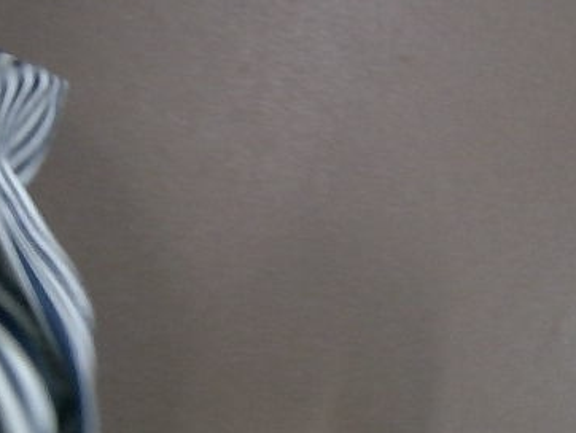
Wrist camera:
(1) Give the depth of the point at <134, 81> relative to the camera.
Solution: 0.168m
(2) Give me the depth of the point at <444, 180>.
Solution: 0.198m
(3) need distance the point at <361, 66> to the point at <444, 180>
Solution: 0.037m
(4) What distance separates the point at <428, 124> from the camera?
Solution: 0.198m
